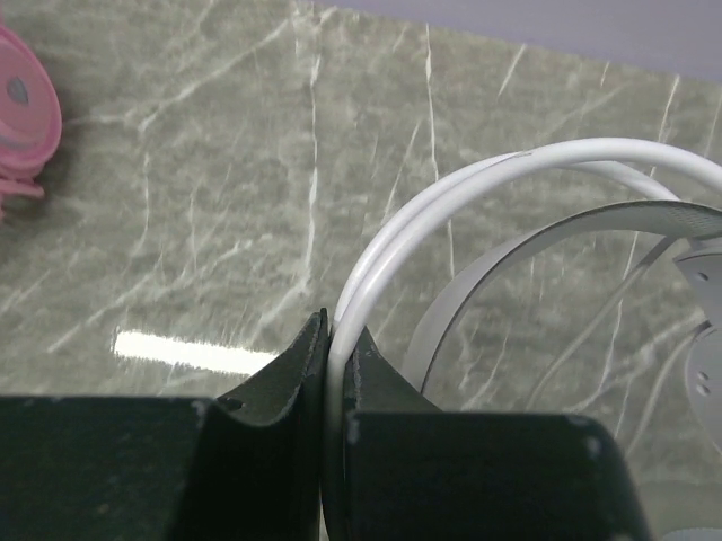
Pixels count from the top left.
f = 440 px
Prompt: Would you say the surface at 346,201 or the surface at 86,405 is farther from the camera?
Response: the surface at 346,201

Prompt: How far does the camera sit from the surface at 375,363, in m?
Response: around 0.099 m

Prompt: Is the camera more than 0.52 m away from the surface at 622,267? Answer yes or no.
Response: no

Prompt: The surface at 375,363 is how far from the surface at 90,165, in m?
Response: around 0.333 m

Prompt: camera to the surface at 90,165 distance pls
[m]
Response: around 0.336 m

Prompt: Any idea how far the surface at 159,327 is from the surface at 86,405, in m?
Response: around 0.299 m

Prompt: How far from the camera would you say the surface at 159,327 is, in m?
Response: around 0.307 m

